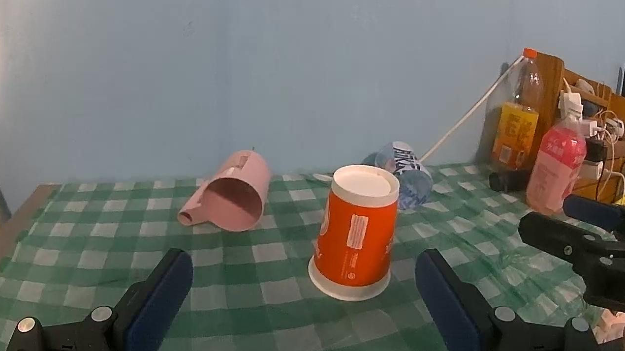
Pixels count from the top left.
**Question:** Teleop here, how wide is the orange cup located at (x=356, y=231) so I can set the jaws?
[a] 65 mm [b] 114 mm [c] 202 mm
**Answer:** a

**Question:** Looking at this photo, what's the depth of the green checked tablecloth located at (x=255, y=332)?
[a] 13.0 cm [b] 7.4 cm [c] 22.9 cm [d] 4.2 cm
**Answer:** c

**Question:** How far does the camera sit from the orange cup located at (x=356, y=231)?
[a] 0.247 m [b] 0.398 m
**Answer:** a

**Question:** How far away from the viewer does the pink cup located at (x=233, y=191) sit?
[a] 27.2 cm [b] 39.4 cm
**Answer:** b

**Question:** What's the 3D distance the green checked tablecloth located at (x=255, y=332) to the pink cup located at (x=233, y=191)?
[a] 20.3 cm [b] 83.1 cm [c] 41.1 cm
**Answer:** a

